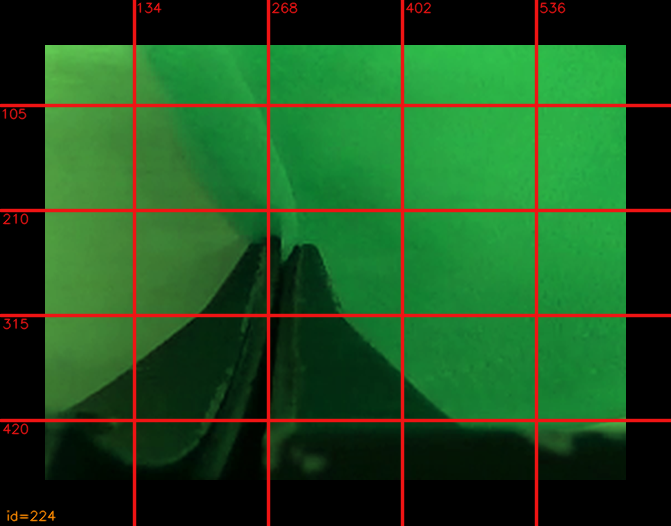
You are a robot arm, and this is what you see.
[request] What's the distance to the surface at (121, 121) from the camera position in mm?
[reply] Close to 141 millimeters.
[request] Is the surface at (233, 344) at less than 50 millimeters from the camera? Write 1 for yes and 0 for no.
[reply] 0
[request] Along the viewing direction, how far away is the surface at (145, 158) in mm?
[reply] Looks like 144 millimeters.
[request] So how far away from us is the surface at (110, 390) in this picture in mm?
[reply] It's roughly 86 millimeters from the lens.
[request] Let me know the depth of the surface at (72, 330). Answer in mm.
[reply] The camera is 147 millimeters from the surface at (72, 330).
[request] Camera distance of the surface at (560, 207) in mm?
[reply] Looks like 166 millimeters.
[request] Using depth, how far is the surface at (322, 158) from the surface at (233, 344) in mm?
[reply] Close to 60 millimeters.
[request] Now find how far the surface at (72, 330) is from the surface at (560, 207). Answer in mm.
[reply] It comes to 92 millimeters.
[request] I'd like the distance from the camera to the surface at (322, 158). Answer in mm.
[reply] It's about 150 millimeters away.
